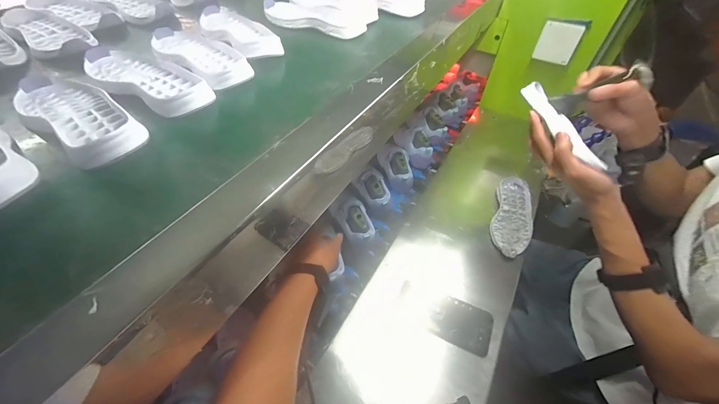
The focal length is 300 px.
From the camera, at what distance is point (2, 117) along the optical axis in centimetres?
31.8

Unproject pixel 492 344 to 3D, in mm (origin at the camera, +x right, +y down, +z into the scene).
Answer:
(214, 231, 489)

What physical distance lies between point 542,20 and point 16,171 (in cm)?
101.2

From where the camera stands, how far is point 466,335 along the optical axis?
495 mm

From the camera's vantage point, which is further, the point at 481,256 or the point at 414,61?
the point at 481,256

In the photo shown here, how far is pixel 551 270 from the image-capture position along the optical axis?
726 mm

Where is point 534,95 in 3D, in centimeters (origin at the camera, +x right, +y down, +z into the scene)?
(26.8, -16.2, 46.3)

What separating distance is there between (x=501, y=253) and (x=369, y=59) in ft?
1.414

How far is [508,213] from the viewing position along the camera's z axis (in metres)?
0.660

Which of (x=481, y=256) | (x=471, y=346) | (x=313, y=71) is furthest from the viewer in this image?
(x=481, y=256)

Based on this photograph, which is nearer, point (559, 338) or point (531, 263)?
point (559, 338)

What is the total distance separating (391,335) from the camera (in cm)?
50.5

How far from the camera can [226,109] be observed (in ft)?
1.201

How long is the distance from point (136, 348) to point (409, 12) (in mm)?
642

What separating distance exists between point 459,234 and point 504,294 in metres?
0.142

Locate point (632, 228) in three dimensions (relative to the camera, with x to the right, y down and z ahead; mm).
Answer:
(372, 37, 412)

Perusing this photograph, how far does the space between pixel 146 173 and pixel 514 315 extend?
2.383 feet

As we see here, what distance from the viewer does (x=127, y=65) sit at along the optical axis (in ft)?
1.298

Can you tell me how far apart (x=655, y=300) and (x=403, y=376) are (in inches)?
13.71

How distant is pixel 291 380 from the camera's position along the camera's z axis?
0.325m

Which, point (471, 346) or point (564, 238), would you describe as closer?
point (471, 346)

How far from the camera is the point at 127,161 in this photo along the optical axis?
299 mm

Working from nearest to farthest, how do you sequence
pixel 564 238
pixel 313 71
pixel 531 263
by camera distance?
1. pixel 313 71
2. pixel 531 263
3. pixel 564 238
